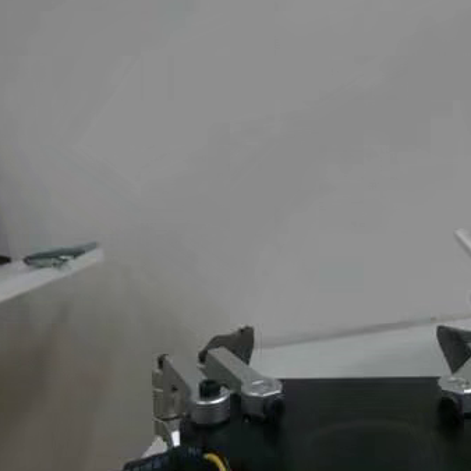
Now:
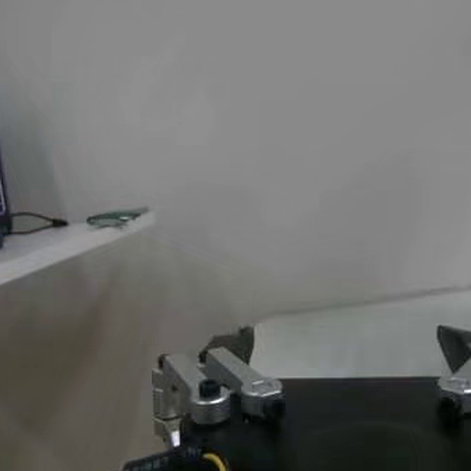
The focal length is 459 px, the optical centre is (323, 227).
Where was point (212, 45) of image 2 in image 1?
[164, 78]
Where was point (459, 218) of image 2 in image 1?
[414, 251]
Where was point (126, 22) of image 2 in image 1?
[75, 55]
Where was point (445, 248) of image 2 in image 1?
[401, 282]
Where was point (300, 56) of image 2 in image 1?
[253, 90]
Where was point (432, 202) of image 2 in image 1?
[387, 236]
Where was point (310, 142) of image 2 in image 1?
[263, 176]
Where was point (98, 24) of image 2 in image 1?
[46, 56]
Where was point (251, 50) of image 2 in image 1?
[203, 84]
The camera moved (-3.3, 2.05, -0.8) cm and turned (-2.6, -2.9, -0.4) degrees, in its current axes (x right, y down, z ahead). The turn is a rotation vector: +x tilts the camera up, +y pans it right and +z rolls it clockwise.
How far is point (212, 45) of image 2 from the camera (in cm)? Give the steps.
In image 1: (164, 78)
Lens distortion: small
With the camera's turn undone = (164, 78) rotated by (2.6, 2.9, 0.4) degrees = (188, 56)
Parallax in x = 188 - 212 = -24 px
Pixels from centre = 188 - 323 = -135 px
Depth = (focal length * move right - pixels from centre * move ahead) / parallax = (459 * (-3.3) - (-135) * (-0.8)) / (-24) = (-1514.7 - 108) / (-24) = -1622.7 / (-24) = 67.6 cm
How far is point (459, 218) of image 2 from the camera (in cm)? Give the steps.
In image 1: (414, 251)
Lens distortion: small
With the camera's turn undone = (414, 251) rotated by (2.6, 2.9, 0.4) degrees = (438, 231)
Parallax in x = 438 - 459 = -21 px
Pixels from centre = 438 - 323 = 115 px
Depth = (focal length * move right - pixels from centre * move ahead) / parallax = (459 * (-3.3) - 115 * (-0.8)) / (-21) = (-1514.7 - (-92)) / (-21) = -1422.7 / (-21) = 67.7 cm
